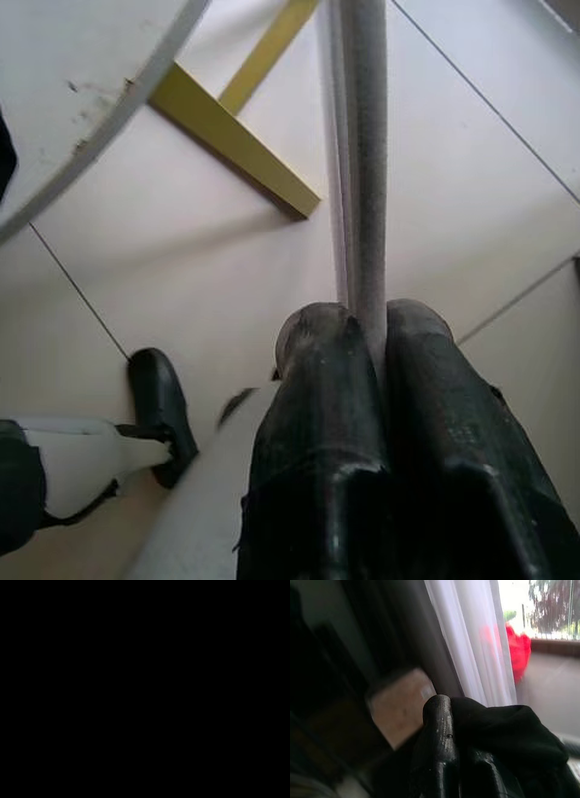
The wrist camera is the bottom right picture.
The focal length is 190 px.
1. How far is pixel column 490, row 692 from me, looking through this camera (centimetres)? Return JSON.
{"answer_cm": 88}
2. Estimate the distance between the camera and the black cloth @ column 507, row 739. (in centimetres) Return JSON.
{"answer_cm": 7}
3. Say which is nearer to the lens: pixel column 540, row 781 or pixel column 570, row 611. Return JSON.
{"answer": "pixel column 540, row 781"}
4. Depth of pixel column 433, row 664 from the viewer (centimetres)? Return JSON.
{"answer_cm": 94}
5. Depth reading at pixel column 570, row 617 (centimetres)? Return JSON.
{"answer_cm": 112}
